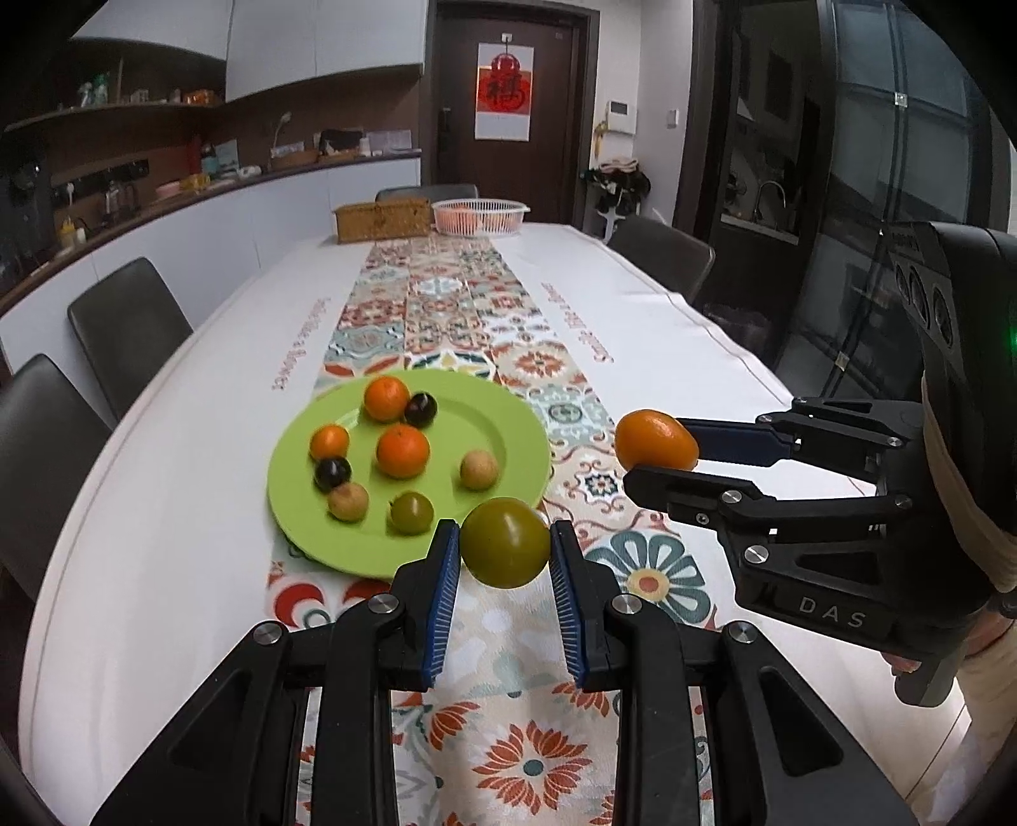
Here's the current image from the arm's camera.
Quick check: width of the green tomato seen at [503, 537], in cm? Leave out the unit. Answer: 3
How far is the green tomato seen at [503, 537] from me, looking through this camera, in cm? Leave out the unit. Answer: 11
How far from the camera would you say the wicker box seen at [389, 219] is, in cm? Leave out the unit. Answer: 87
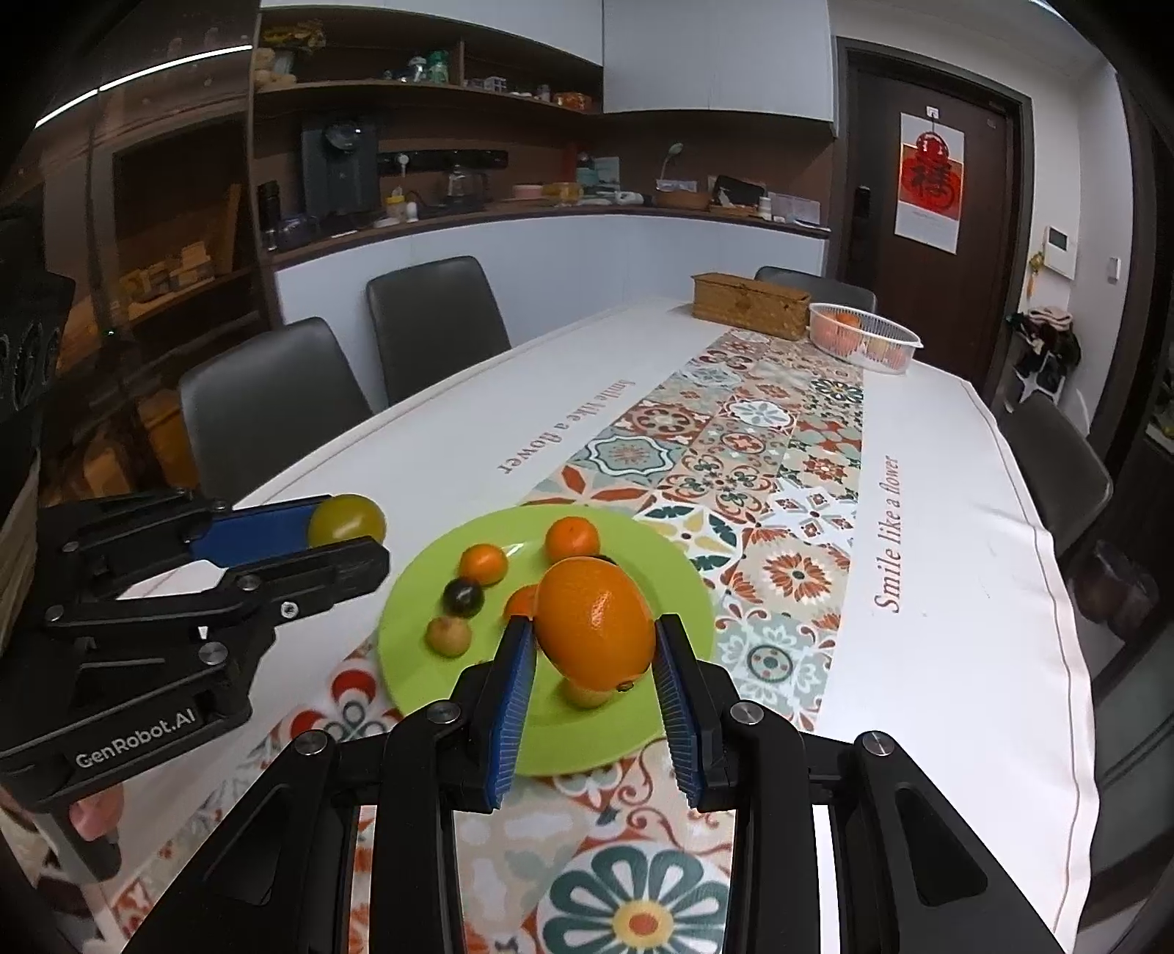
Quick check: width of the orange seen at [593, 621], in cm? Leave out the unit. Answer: 3
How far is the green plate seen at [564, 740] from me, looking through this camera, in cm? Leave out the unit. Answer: 22
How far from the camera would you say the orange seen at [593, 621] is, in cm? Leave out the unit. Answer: 11
